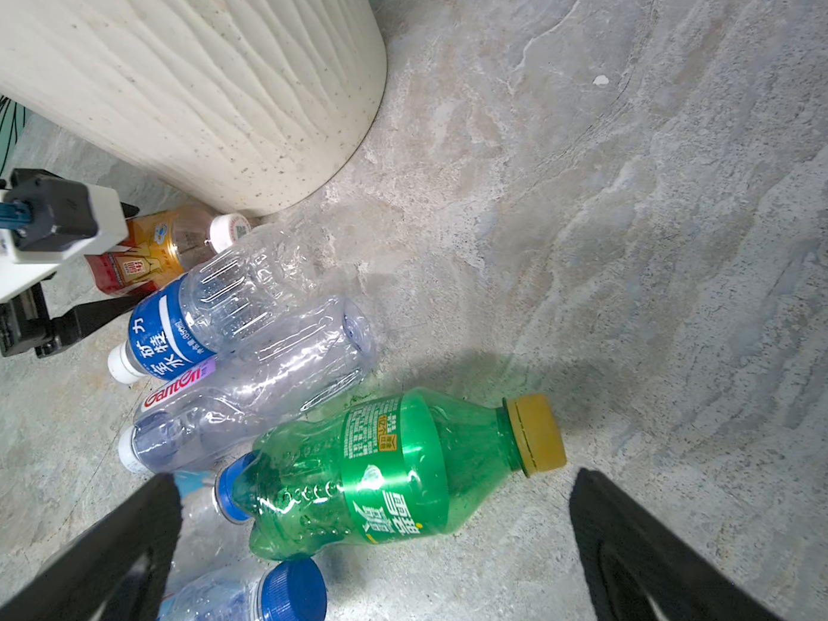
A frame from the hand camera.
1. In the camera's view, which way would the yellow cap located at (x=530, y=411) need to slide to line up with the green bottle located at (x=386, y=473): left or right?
left
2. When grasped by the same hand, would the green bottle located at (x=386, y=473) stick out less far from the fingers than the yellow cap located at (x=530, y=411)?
no
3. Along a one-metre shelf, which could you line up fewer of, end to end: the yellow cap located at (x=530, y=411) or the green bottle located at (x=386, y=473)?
the green bottle
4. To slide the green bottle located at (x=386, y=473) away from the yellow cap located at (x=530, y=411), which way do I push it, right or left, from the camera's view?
left
